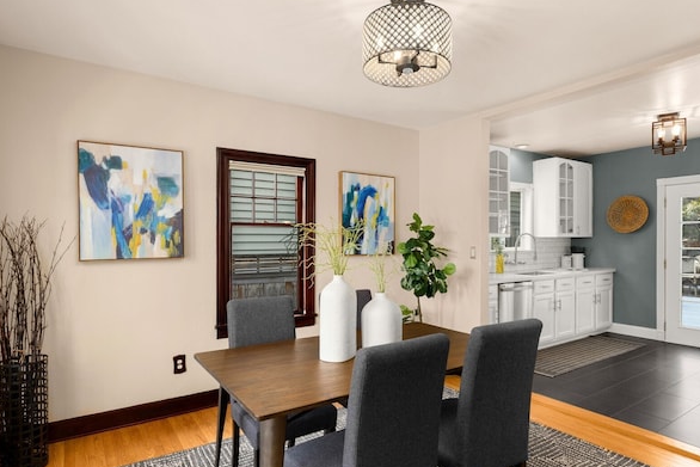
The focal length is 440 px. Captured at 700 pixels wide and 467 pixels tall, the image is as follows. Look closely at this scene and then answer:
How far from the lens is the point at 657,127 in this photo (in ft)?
13.6

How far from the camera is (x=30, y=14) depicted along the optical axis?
237 centimetres

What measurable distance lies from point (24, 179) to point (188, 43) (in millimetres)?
1322

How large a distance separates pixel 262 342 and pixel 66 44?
216cm

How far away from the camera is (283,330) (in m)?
2.59

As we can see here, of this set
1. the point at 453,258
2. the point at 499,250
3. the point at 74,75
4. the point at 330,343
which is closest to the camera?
the point at 330,343

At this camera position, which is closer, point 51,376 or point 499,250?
point 51,376

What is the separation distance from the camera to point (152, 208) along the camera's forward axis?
315cm

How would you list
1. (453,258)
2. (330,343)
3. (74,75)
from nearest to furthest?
(330,343)
(74,75)
(453,258)

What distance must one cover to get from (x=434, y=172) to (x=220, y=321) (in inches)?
100

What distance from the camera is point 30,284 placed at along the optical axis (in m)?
2.78

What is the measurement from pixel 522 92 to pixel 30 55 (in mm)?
3428

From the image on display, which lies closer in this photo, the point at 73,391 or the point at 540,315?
the point at 73,391

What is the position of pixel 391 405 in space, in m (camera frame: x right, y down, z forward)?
(0.13, 0.56, 1.41)

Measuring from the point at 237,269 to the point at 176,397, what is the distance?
1.50m

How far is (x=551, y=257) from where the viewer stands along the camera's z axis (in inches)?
246

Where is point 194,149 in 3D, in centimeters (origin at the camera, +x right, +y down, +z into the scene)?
(-118, -64, 338)

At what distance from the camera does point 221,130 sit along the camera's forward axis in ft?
11.5

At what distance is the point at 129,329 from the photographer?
10.2ft

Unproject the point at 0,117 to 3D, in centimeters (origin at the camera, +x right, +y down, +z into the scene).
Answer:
(-210, -70, 271)

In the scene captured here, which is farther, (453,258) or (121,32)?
(453,258)

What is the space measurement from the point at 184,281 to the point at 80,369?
33.8 inches

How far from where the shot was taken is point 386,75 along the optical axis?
7.29ft
